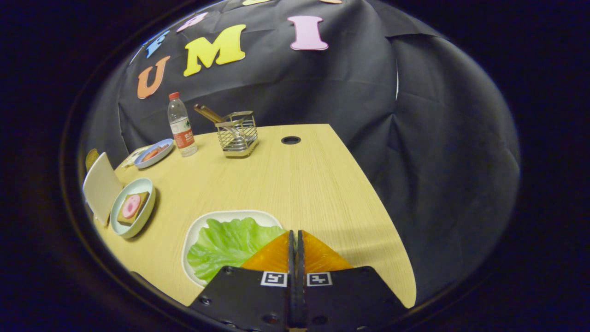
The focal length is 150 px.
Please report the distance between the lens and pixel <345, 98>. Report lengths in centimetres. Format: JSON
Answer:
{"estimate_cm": 60.1}
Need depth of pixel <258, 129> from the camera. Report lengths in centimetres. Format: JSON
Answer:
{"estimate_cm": 52.5}
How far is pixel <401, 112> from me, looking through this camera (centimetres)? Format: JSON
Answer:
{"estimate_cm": 51.5}
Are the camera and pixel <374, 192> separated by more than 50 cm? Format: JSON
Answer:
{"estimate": false}
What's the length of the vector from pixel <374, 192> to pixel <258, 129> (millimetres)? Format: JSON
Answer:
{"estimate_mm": 460}
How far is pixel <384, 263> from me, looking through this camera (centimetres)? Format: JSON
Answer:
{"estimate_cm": 12.4}
